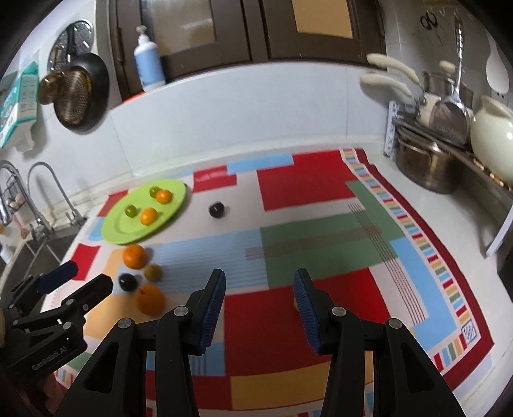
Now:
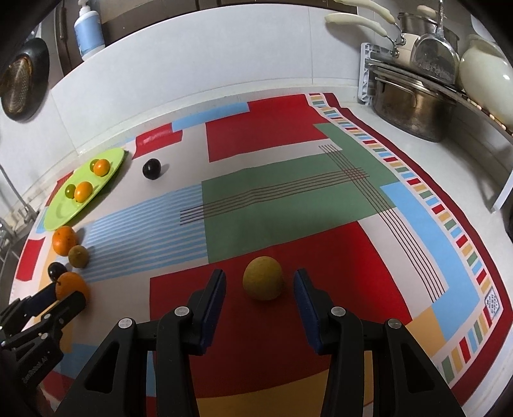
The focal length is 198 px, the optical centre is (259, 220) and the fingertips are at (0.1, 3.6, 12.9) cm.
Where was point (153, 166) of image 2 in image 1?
[219, 208]
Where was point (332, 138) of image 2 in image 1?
[358, 196]
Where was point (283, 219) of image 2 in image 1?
[319, 263]
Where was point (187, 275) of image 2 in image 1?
[253, 296]
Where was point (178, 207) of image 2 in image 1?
[242, 246]
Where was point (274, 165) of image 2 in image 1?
[314, 220]
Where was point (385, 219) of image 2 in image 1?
[388, 266]
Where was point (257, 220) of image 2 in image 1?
[302, 263]
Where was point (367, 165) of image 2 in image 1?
[382, 223]
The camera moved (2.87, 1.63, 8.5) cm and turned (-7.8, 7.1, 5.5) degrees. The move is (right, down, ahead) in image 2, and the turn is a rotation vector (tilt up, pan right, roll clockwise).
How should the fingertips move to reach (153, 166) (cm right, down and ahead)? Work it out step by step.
Match in image 1: (219, 208)
Lens distortion: too large to triangulate
Depth: about 23.0 cm
Right of the camera: about -14.1 cm
Down from the camera: about -7.3 cm
From the fingertips = (right, down, depth) - fingertips = (-14.1, -7.3, 23.0) - (0.1, 3.6, 12.9) = (-14.2, -10.9, 10.1) cm
Between the fingers? no
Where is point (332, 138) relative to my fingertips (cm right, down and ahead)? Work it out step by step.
Match in image 1: (358, 196)
Lens distortion: too large to triangulate
Depth: about 26.5 cm
Right of the camera: about 11.0 cm
Down from the camera: about -12.4 cm
From the fingertips = (right, down, depth) - fingertips = (11.0, -12.4, 26.5) - (0.1, 3.6, 12.9) = (10.9, -16.0, 13.6) cm
Between the fingers? no
